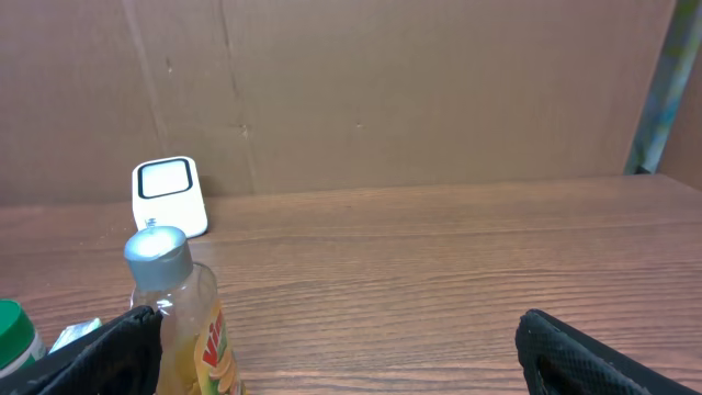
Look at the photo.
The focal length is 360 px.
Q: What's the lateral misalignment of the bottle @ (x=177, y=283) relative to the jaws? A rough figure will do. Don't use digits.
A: left: nine centimetres
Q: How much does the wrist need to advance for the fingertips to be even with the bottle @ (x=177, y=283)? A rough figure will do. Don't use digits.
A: eight centimetres
